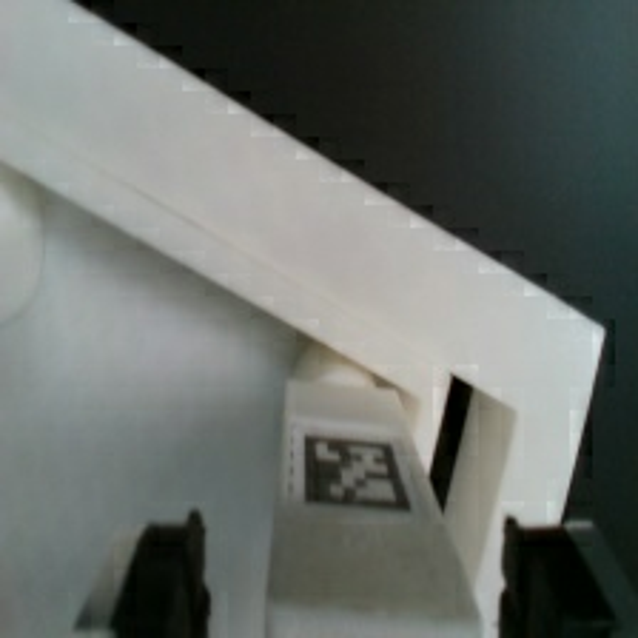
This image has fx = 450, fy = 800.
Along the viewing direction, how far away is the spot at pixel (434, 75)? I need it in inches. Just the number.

5.7

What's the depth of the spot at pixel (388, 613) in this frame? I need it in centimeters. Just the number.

6.9

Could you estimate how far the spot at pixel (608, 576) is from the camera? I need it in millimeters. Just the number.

74

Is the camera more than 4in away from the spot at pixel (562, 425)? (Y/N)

Y

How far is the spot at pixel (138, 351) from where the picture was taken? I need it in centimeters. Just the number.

14.8

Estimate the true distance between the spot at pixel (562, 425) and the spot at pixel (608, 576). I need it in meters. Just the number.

0.061

